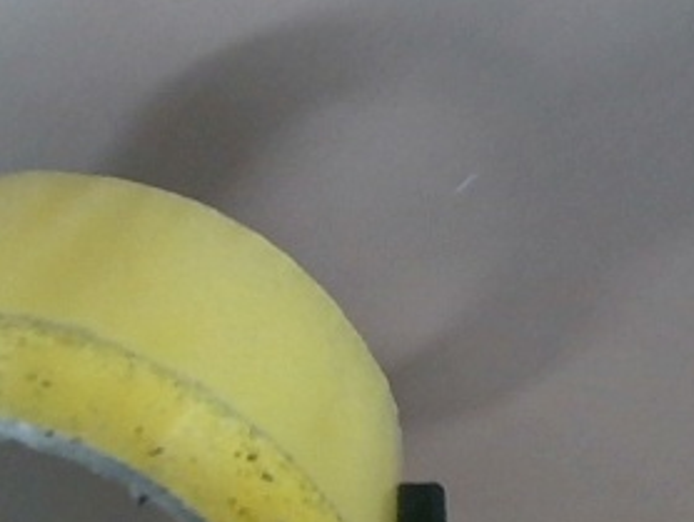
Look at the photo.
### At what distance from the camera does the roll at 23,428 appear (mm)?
Relative to the camera, the roll at 23,428 sits at a depth of 118 millimetres.

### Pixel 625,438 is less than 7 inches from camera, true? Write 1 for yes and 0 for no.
0

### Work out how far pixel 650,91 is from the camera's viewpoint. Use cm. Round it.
In camera coordinates, pixel 650,91 has a depth of 24 centimetres.

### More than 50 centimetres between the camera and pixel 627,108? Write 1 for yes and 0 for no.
0

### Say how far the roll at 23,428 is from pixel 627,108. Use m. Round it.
The vector from the roll at 23,428 to pixel 627,108 has a length of 0.18 metres.

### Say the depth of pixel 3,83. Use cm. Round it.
The camera is separated from pixel 3,83 by 23 centimetres.

